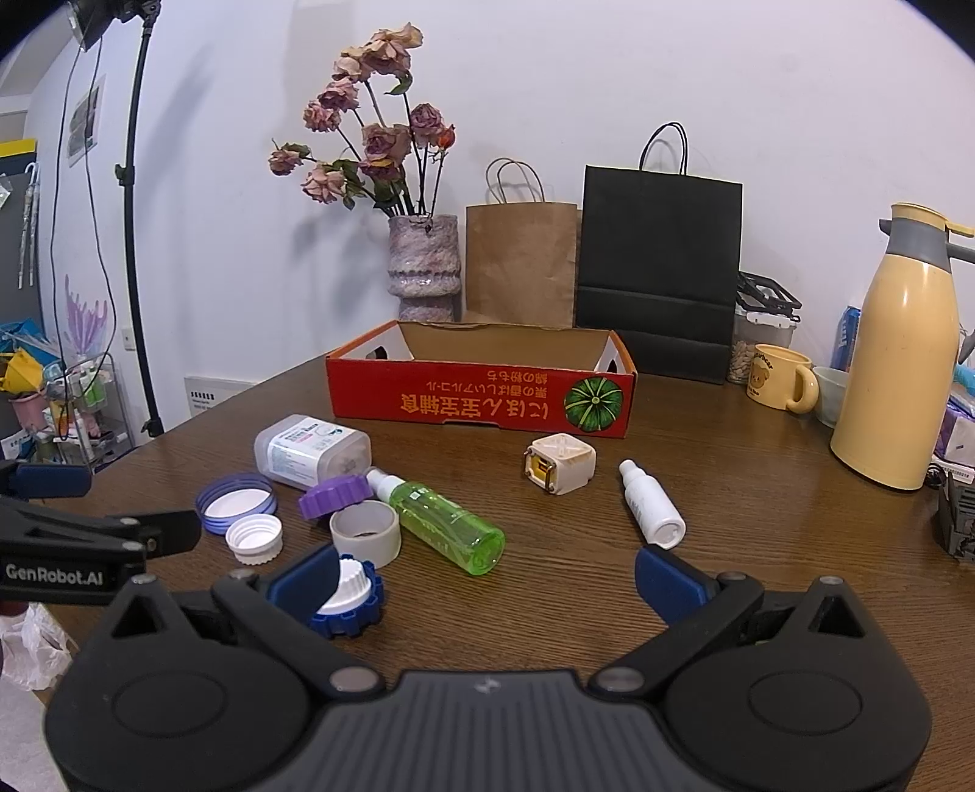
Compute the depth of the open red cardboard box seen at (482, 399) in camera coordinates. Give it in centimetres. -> about 46.2 centimetres
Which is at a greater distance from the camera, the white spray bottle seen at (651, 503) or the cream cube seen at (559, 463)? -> the cream cube
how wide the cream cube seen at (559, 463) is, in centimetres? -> about 5.9 centimetres
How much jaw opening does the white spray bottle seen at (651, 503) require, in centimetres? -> about 2.9 centimetres
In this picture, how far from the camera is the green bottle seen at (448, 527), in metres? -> about 0.275 metres
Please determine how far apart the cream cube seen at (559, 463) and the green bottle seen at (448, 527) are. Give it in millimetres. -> about 113 millimetres
